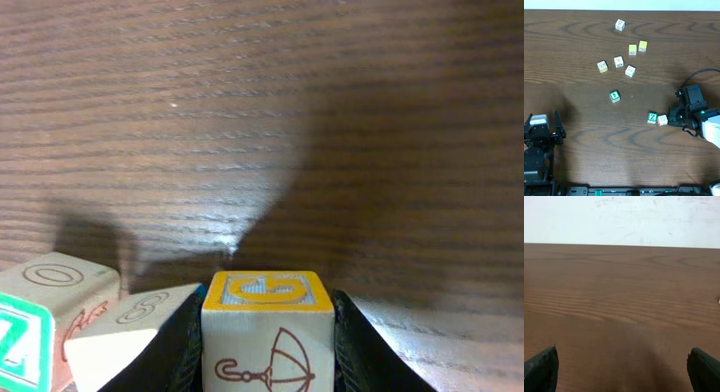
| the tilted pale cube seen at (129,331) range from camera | 91 millimeters |
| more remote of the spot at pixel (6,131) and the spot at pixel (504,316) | The spot at pixel (6,131) |
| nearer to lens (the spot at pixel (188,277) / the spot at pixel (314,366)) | The spot at pixel (314,366) |
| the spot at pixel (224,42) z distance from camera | 103 millimeters |
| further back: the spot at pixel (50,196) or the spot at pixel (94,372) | The spot at pixel (50,196) |
